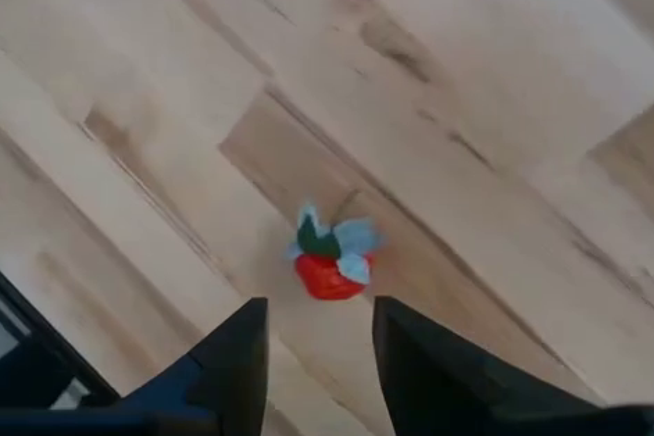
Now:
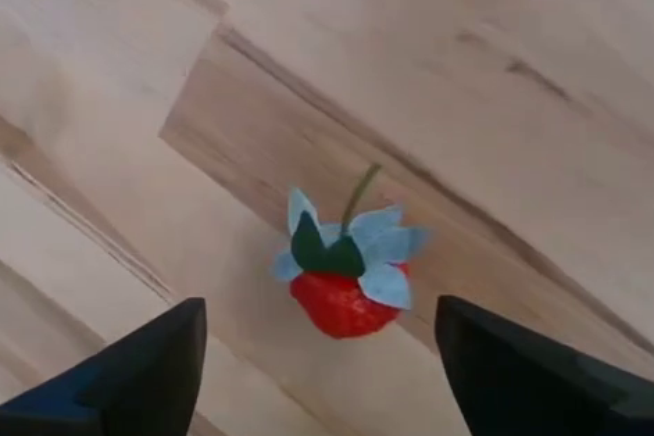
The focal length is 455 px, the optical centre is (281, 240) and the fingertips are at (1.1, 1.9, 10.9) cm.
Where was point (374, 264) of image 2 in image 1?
[347, 253]
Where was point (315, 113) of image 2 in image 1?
[322, 147]
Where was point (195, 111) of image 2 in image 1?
[244, 137]
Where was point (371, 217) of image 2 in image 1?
[351, 224]
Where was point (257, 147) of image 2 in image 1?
[282, 165]
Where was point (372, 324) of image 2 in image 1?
[344, 293]
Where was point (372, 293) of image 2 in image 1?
[344, 272]
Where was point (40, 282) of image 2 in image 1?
[120, 243]
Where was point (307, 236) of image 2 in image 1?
[307, 231]
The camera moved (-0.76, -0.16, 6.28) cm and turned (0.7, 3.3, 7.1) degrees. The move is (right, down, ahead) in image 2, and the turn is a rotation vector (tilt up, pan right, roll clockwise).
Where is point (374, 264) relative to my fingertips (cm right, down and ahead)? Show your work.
In image 1: (347, 253)
Lens distortion: small
Corrected for the turn = (347, 253) rotated by (-0.7, -3.3, -7.1) degrees = (322, 252)
Disparity in x = 322 - 374 = -52 px
Pixels from centre = 322 - 281 = 41 px
Depth = (focal length * move right - pixels from centre * move ahead) / disparity = (455 * (-0.76) - 41 * 6.28) / (-52) = (-345.8 - 257.48) / (-52) = -603.28 / (-52) = 11.6 cm
Right of the camera = (x - centre x) * depth / focal length = (374 - 281) * 11.6 / 455 = 2.4 cm
Down from the camera = (y - centre y) * depth / focal length = (264 - 240) * 11.6 / 455 = 0.6 cm
From the fingertips = (right, down, depth) - fingertips = (2.4, 0.6, 11.6) - (1.1, 1.9, 10.9) = (1.3, -1.3, 0.7) cm
If I closed now, would that point be between the fingertips? maybe
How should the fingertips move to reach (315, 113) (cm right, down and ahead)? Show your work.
In image 1: (322, 147)
Lens distortion: small
Corrected for the turn = (322, 147) rotated by (-0.7, -3.3, -7.1) degrees = (284, 150)
Disparity in y = 150 - 113 = 37 px
Pixels from centre = 150 - 240 = -90 px
Depth = (focal length * move down - pixels from centre * move ahead) / disparity = (455 * (-0.16) - (-90) * 6.28) / 37 = (-72.8 - (-565.2)) / 37 = 492.4 / 37 = 13.3 cm
Right of the camera = (x - centre x) * depth / focal length = (315 - 281) * 13.3 / 455 = 1.0 cm
Down from the camera = (y - centre y) * depth / focal length = (113 - 240) * 13.3 / 455 = -3.7 cm
From the fingertips = (right, down, depth) - fingertips = (1.0, -3.7, 13.3) - (1.1, 1.9, 10.9) = (-0.1, -5.6, 2.4) cm
If I closed now, would that point be between the fingertips? no
